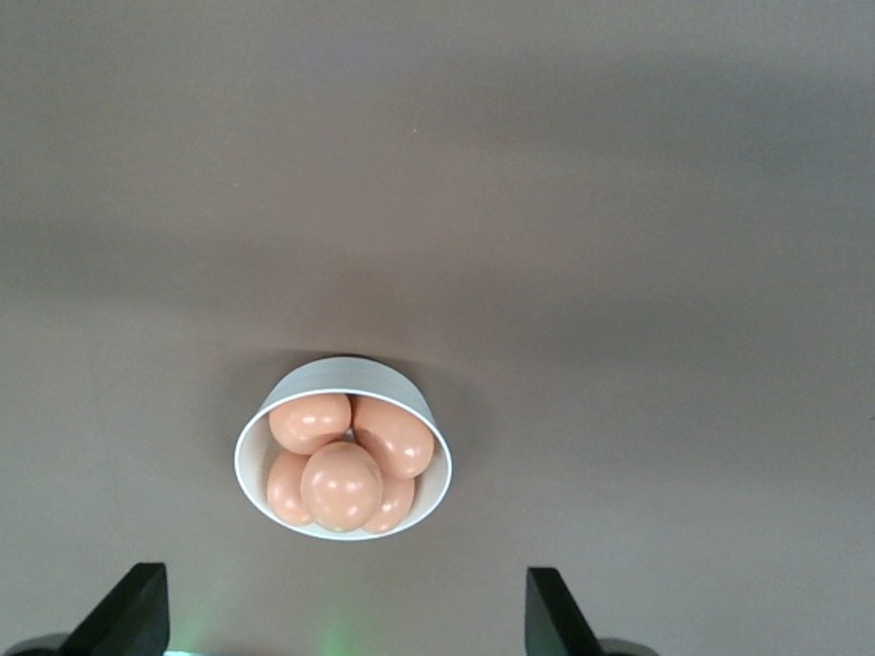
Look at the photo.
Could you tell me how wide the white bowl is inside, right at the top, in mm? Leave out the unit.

111

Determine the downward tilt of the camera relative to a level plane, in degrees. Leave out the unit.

56

